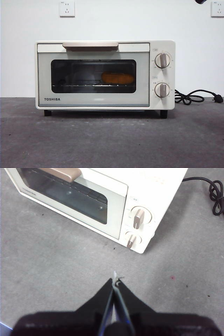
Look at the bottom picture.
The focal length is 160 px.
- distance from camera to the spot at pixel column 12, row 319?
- 31.8 cm
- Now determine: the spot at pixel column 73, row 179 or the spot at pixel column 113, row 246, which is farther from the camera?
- the spot at pixel column 113, row 246
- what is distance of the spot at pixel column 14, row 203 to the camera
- 44.4 cm
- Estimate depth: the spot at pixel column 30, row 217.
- 42.7 cm
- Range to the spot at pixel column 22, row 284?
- 34.9 cm
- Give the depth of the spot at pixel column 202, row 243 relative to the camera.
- 43.0 cm
